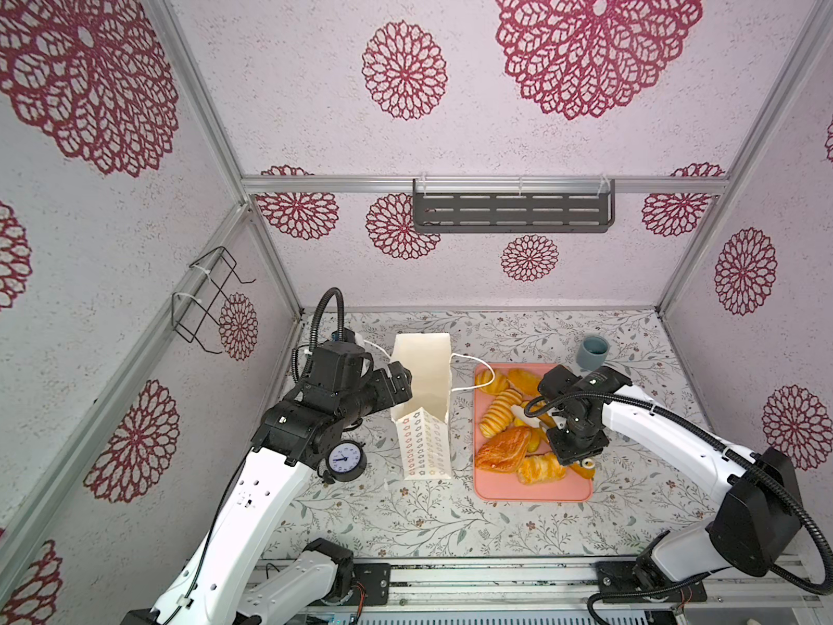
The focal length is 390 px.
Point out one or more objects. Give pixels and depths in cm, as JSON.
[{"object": "white paper gift bag", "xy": [422, 417], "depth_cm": 72.4}, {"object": "glazed brown fake pastry", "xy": [504, 451], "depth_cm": 85.6}, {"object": "grey-blue cup", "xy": [591, 355], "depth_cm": 104.8}, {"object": "aluminium base rail", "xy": [567, 586], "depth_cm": 76.9}, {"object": "oval golden fake bread", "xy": [517, 376], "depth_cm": 102.1}, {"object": "round scored fake bun", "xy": [496, 382], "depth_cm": 101.4}]
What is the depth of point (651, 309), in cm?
126.3
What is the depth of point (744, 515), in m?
0.418
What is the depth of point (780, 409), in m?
0.835
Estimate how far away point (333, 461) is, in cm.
88.8
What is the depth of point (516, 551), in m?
0.796
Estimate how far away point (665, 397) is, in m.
1.037
